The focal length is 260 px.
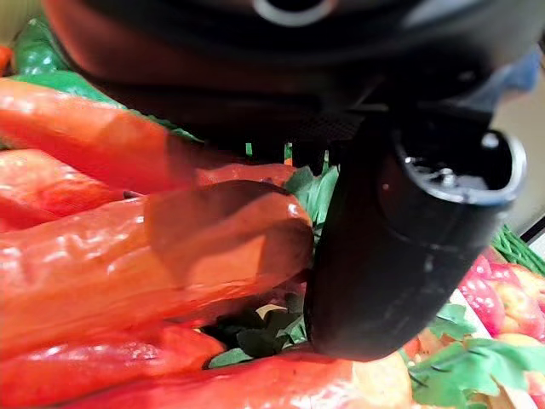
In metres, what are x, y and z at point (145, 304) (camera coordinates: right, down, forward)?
(-0.038, 0.024, 0.069)

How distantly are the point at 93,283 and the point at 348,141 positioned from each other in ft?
0.25

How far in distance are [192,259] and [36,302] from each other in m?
0.04

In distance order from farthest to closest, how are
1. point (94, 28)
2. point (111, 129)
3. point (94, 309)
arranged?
point (111, 129)
point (94, 309)
point (94, 28)

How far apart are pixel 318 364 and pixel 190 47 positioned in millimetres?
89

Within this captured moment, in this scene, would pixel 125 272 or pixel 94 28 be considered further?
pixel 125 272

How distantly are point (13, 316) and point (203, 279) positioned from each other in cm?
4.4

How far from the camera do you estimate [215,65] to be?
46 millimetres

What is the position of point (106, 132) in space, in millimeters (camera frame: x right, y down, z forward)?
(-66, -30, 94)

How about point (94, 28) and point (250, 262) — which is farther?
point (250, 262)

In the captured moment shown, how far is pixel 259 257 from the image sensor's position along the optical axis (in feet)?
0.24

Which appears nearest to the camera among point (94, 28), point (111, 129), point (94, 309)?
point (94, 28)

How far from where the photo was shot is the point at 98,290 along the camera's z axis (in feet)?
0.21

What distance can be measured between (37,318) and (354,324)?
0.08 meters

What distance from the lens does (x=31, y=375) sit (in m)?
0.07

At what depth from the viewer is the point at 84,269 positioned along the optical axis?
0.07m

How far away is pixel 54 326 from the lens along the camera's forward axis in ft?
0.21

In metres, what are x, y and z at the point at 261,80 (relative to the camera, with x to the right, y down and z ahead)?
(-0.005, -0.026, 0.049)

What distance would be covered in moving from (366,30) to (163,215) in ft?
0.21

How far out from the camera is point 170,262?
70 millimetres

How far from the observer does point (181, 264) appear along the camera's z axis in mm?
71

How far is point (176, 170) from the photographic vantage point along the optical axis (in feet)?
0.31
